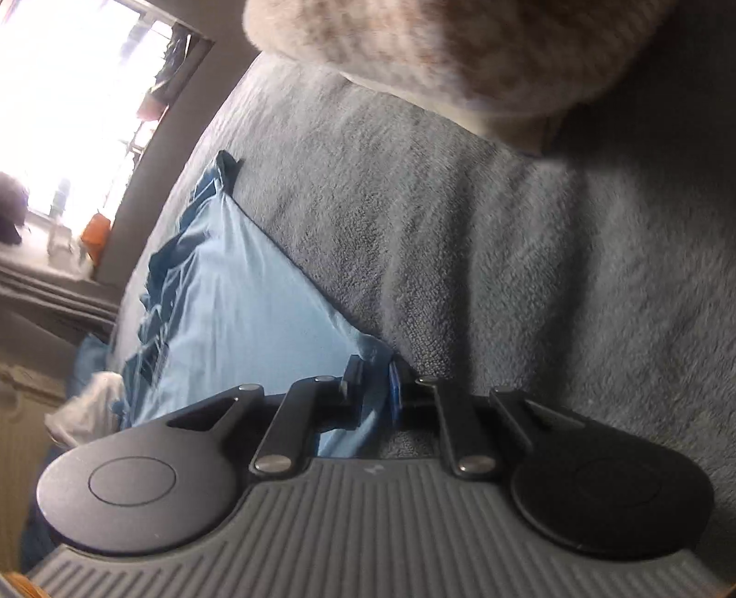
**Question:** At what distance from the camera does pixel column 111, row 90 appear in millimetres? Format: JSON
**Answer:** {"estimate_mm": 1431}

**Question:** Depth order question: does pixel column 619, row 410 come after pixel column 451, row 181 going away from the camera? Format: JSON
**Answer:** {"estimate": false}

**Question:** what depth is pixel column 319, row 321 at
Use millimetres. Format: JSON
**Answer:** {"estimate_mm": 215}

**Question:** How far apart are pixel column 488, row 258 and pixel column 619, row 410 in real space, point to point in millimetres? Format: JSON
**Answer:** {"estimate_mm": 88}

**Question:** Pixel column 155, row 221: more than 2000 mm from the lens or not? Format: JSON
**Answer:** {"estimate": false}

